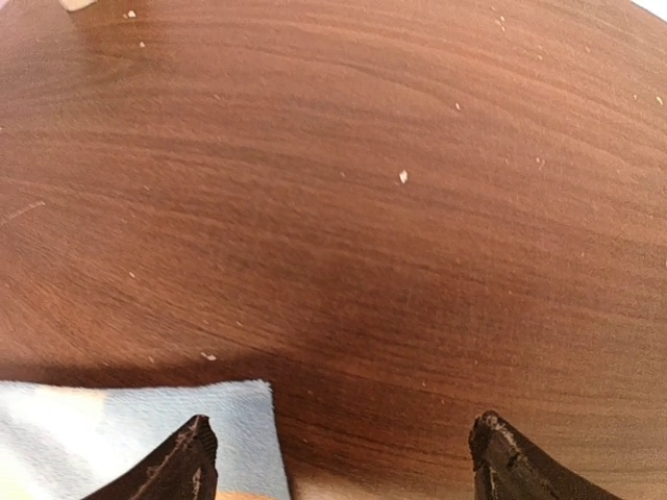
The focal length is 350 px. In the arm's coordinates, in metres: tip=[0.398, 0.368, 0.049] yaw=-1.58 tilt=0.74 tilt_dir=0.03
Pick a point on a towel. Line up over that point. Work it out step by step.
Towel: at (68, 440)
Where the gripper would land: (347, 418)
Error right in the picture: about -0.121 m
Error up in the picture: about -0.022 m
Picture right, in the arm's axes = (cos(yaw), sin(yaw)) = (cos(-1.58), sin(-1.58)) = (-0.009, -1.000)
Picture up, in the arm's axes = (-sin(yaw), cos(yaw)) = (1.000, -0.009)
Move = error right * picture right + error up * picture up = -0.121 * (-0.009, -1.000) + (-0.022) * (1.000, -0.009) = (-0.021, 0.121) m
Target = tip + move = (0.398, 0.368) + (-0.021, 0.121) = (0.377, 0.489) m
Length of the move = sqrt((-0.021)^2 + 0.121^2) = 0.123 m
Lined up before moving (within 0.02 m)? 0.123 >= 0.02, so no
